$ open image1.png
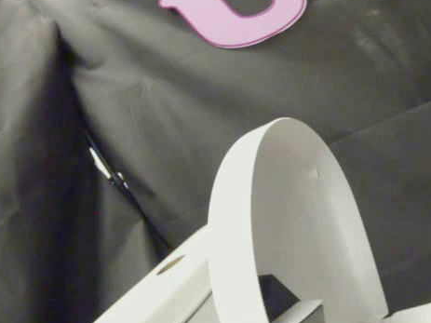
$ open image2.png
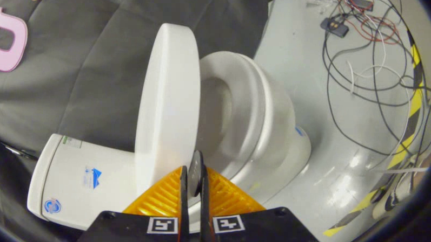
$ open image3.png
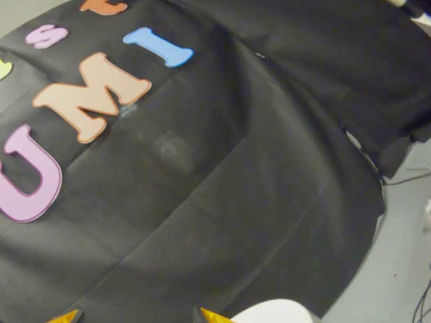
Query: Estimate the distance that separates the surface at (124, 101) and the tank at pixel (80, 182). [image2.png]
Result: Around 16.3 in.
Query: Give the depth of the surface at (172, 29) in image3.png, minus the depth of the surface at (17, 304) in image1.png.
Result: 27.0 in.
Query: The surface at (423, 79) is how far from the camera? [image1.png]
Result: Around 21.1 in.
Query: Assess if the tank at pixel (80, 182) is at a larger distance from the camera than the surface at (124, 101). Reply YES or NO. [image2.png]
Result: NO.
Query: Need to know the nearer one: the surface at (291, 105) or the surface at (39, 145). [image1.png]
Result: The surface at (39, 145).
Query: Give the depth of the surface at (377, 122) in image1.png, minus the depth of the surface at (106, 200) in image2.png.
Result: 9.3 in.
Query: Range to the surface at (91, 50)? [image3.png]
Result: Around 33.9 in.
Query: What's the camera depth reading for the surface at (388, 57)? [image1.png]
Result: Around 21.6 in.
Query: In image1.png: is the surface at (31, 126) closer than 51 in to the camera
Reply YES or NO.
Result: YES.
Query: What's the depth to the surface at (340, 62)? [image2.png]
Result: Around 17.2 in.
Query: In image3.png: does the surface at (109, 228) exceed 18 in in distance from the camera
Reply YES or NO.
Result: YES.
